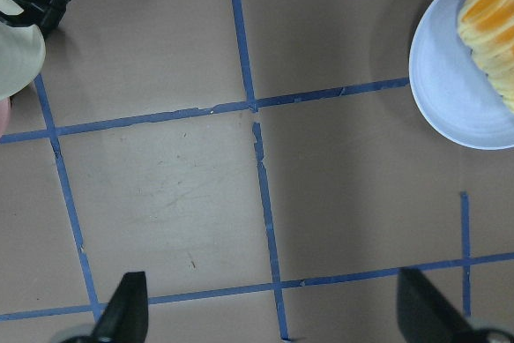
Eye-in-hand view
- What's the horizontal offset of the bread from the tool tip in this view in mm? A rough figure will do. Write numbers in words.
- right: two hundred forty-one millimetres
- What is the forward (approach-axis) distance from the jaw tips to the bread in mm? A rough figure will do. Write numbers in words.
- two hundred sixty-one millimetres
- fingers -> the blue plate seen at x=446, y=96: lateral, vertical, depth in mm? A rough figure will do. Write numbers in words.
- right: two hundred twenty-five millimetres; up: sixty-six millimetres; forward: three hundred nine millimetres
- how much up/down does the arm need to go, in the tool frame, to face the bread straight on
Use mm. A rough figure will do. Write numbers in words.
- up: one hundred thirty-eight millimetres
